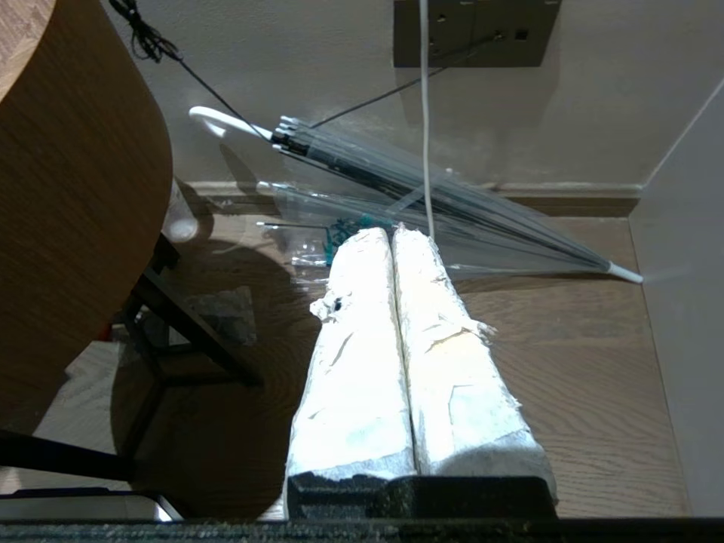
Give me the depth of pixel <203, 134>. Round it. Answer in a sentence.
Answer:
Seen from the camera, pixel <203, 134> lies at a depth of 72 centimeters.
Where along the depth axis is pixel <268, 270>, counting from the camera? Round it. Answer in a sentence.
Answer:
Along the camera's viewing axis, pixel <268, 270> is 83 centimeters out.
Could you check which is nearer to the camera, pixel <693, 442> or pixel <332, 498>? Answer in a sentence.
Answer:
For pixel <693, 442> versus pixel <332, 498>, closer to the camera is pixel <332, 498>.
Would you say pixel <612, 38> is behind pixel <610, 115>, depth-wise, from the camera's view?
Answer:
no
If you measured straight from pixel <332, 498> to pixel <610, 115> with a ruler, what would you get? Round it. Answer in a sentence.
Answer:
Going straight from pixel <332, 498> to pixel <610, 115> covers 71 centimeters.
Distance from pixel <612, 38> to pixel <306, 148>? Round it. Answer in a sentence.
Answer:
As the crow flies, pixel <306, 148> to pixel <612, 38> is 38 centimeters.
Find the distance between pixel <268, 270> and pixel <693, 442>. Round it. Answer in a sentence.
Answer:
The distance separating pixel <268, 270> and pixel <693, 442> is roughly 66 centimeters.
